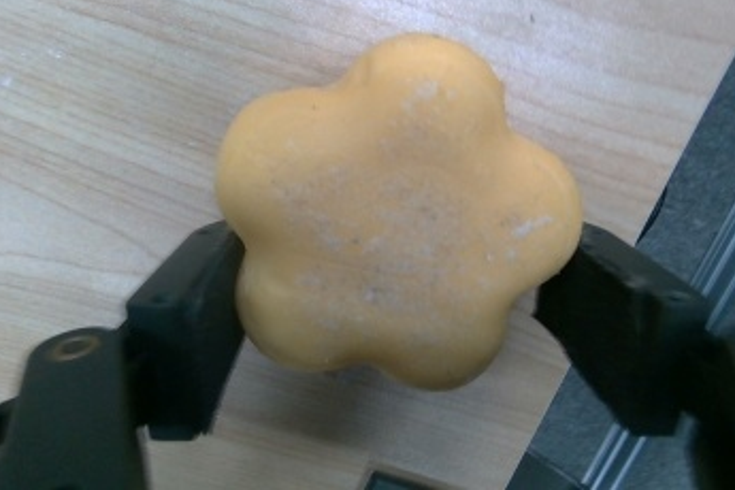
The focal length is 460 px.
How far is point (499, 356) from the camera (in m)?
0.12
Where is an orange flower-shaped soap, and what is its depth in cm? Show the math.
Location: (399, 207)
Edge pixels: (237, 297), (549, 155)
Apparent size = √((549 − 237)² + (297 − 155)²) = 343 px
Physical size ≈ 5.5 cm
Depth = focal length × physical size / apparent size = 460 × 5.5 / 343 = 7.4 cm
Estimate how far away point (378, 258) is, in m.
0.07
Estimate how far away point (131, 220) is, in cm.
10.6
